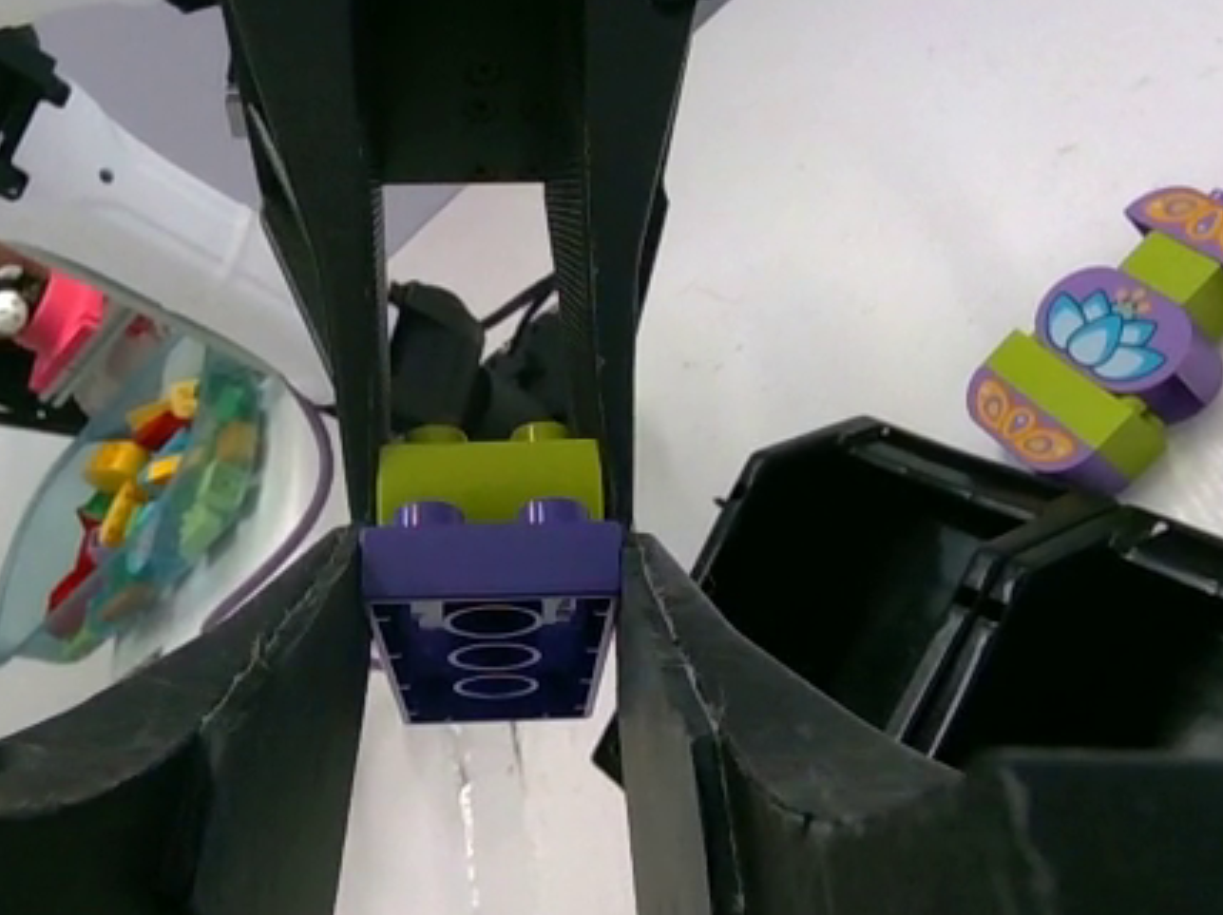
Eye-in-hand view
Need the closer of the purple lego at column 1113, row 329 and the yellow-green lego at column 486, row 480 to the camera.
yellow-green lego
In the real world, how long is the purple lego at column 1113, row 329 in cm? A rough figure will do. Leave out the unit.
7
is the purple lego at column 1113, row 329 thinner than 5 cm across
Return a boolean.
true
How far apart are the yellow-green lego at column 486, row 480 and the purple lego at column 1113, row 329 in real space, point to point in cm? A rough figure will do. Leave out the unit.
33
